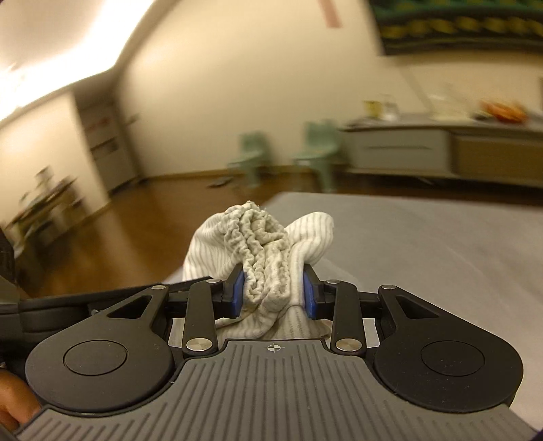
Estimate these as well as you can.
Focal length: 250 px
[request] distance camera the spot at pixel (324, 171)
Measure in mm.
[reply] 1754mm
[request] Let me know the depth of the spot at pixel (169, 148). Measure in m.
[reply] 3.452m
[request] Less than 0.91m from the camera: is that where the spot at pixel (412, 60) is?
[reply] no
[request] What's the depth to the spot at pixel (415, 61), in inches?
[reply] 47.7in
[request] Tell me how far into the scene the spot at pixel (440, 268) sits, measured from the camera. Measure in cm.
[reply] 33.2cm
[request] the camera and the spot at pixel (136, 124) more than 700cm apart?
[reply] no
